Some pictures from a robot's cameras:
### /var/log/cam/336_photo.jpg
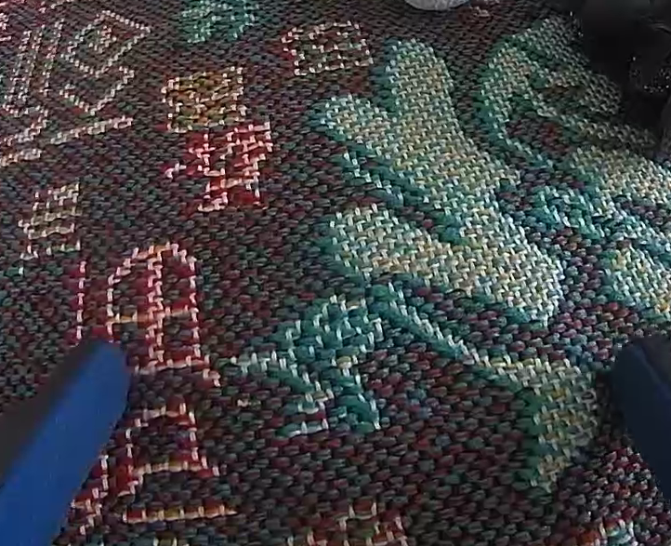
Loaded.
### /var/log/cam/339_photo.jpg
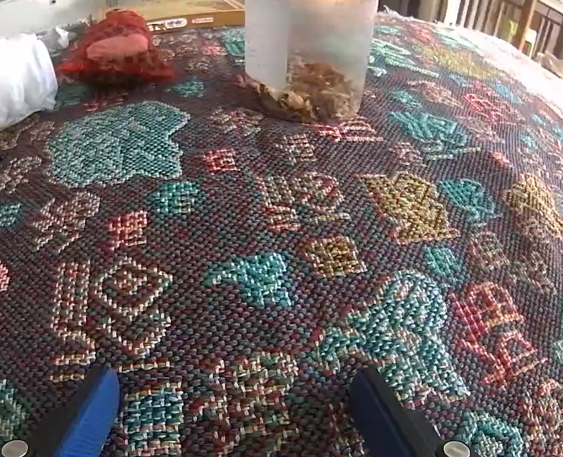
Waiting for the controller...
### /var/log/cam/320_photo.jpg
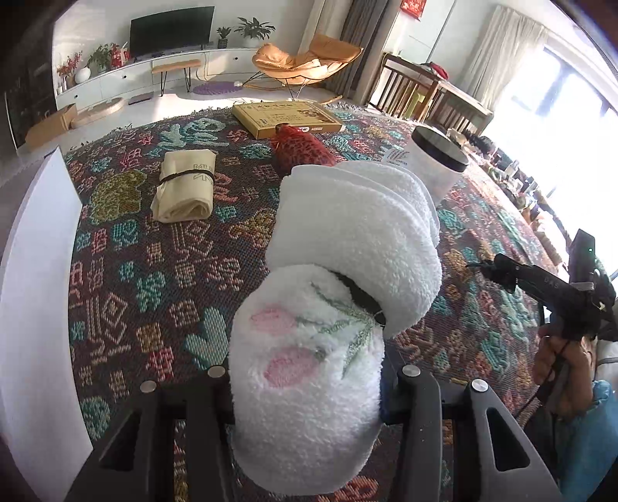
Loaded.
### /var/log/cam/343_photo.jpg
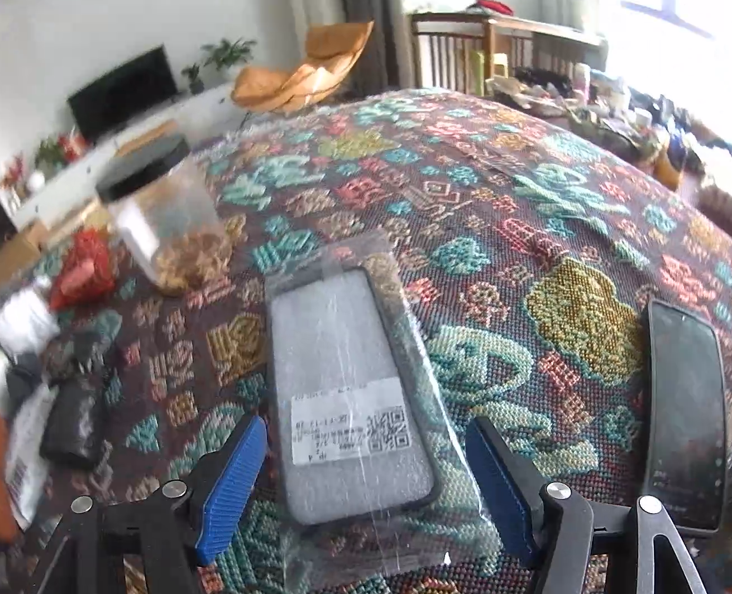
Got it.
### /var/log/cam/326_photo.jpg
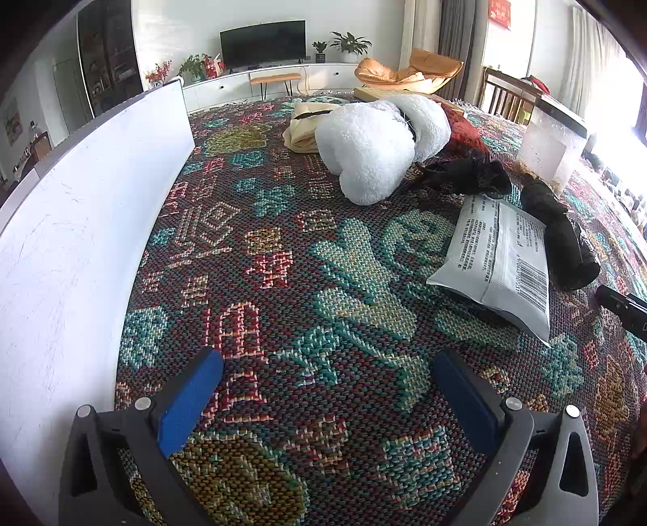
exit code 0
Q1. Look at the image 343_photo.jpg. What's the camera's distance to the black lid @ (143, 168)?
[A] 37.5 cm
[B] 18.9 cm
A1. B

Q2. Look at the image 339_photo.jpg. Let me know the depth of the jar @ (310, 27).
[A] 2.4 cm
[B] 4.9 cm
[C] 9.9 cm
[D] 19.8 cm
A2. D

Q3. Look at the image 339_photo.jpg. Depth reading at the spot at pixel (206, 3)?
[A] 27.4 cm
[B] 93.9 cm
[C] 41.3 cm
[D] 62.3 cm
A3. C

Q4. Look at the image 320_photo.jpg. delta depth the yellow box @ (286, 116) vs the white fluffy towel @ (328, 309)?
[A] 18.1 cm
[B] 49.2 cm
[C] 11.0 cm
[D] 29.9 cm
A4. D

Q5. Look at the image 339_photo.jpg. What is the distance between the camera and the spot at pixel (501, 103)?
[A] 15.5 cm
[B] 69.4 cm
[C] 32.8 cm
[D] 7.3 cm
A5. C

